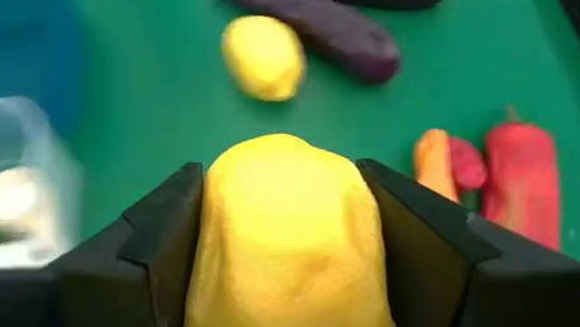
1. With x increasing toward the image's left edge, which of the red pepper at column 520, row 198 or the yellow lemon at column 288, row 281 has the larger x?
the yellow lemon
2. Using pixel coordinates with the origin at the top-left corner, does the red pepper at column 520, row 198 have a smaller x value than the yellow lemon at column 288, row 281?
no
